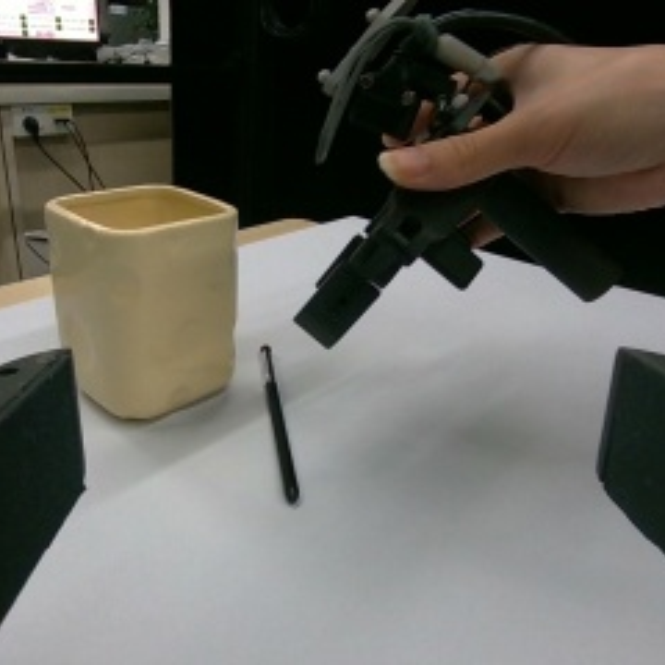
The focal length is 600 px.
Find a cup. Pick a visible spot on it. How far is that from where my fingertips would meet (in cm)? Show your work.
Where the fingertips would meet: at (344, 372), depth ~ 11.4 cm
Cup: at (142, 297), depth ~ 29.1 cm
Ahead = object depth - fingertip depth = 29.1 - 11.4 = 17.7 cm
Right of the fingertips ~ -8.3 cm
Down from the fingertips ~ -2.4 cm
Total distance = sqrt(ahead**2 + right**2 + down**2) = sqrt(17.7**2 + (-8.3)**2 + (-2.4)**2) = 19.7 cm
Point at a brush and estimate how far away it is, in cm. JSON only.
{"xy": [278, 439], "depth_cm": 31.9}
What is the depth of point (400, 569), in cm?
24.9
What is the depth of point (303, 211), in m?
1.573
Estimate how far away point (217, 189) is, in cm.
161.3
